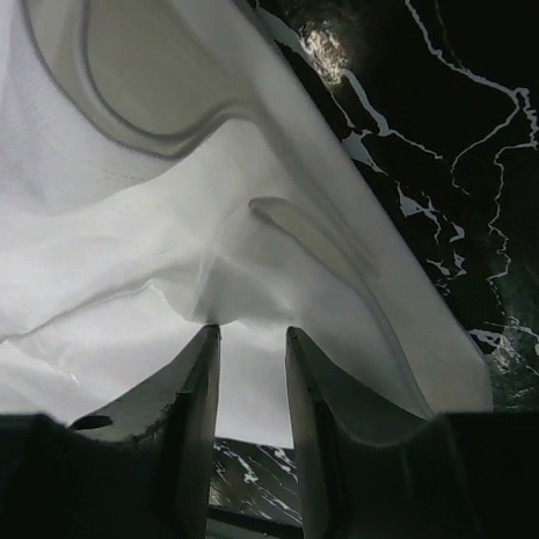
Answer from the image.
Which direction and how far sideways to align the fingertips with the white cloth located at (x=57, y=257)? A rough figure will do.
Left by 8 centimeters.
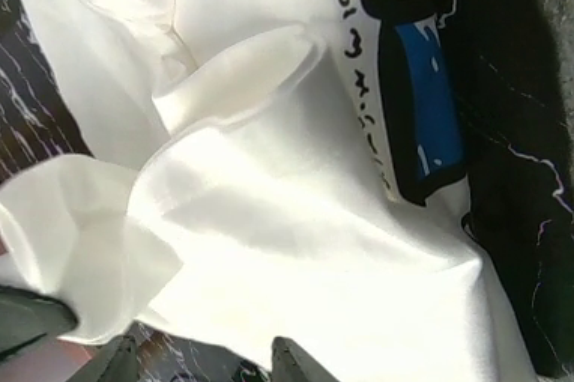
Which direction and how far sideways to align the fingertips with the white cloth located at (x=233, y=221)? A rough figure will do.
Right by 1 centimeter.
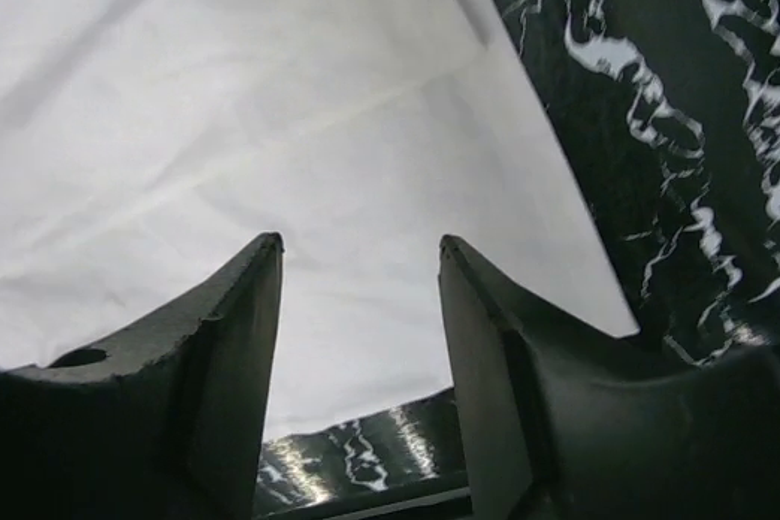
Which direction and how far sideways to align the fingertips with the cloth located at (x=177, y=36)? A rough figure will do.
Left by 8 centimeters.
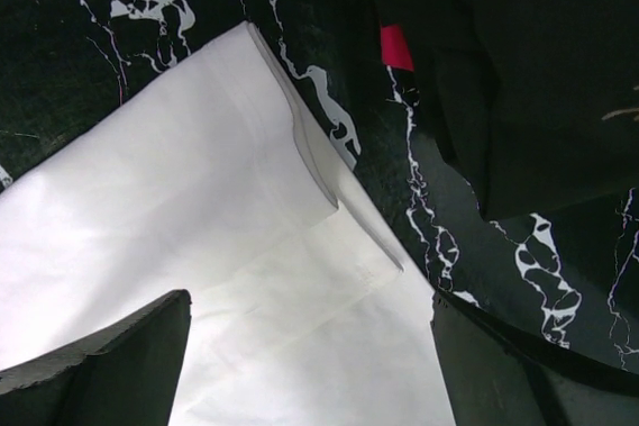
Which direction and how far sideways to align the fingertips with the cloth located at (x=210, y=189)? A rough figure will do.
Left by 5 centimeters.
